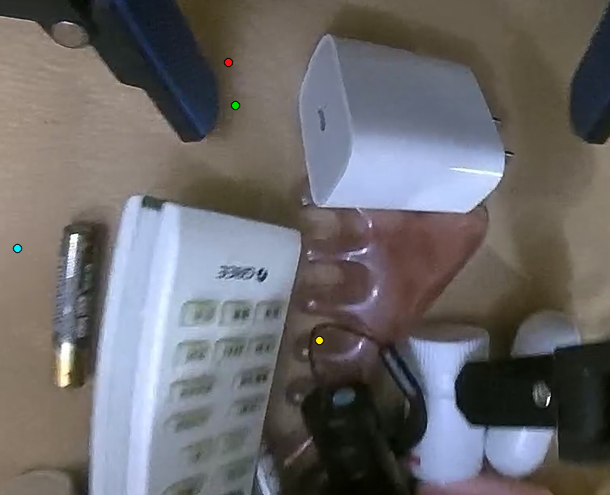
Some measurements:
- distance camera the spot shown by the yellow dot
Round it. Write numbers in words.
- fifteen centimetres
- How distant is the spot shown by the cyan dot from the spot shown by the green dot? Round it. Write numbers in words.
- eight centimetres
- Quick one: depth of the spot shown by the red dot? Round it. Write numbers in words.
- fourteen centimetres
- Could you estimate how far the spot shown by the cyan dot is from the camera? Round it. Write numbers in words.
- thirteen centimetres
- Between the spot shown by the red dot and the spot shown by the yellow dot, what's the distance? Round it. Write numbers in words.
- nine centimetres
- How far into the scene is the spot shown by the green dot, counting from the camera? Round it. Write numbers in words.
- fourteen centimetres
